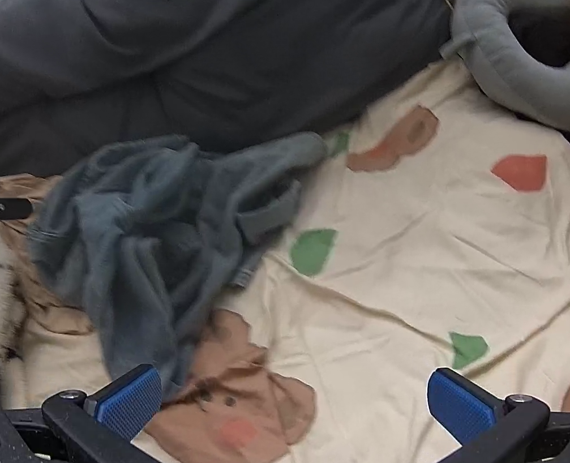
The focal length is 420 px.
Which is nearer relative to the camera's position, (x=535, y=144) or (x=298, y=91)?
(x=535, y=144)

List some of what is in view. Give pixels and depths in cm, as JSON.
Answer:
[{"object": "denim", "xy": [159, 226], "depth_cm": 47.9}, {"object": "grey neck pillow", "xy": [550, 74], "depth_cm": 44.6}, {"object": "patterned bedsheet", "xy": [420, 283], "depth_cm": 44.4}]

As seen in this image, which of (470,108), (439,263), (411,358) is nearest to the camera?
(411,358)

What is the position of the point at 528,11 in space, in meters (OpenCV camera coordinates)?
(0.358, -0.341, 0.490)

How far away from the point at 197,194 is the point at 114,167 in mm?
134

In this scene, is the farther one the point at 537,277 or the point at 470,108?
the point at 470,108

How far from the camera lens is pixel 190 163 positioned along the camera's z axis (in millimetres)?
509

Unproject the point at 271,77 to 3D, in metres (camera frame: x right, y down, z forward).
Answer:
(-0.020, -0.226, 0.592)

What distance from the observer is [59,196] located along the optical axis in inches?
20.25

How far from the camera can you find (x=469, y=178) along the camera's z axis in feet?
1.61

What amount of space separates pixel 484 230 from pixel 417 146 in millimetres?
162

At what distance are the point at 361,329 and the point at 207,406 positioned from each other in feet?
0.60

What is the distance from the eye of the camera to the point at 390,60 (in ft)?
1.89

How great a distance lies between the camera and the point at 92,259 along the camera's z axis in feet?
1.42

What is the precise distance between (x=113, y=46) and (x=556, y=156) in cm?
62.1

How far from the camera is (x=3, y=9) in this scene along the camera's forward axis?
0.48 metres

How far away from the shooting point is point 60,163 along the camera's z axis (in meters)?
0.60

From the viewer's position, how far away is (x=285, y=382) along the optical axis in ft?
1.33
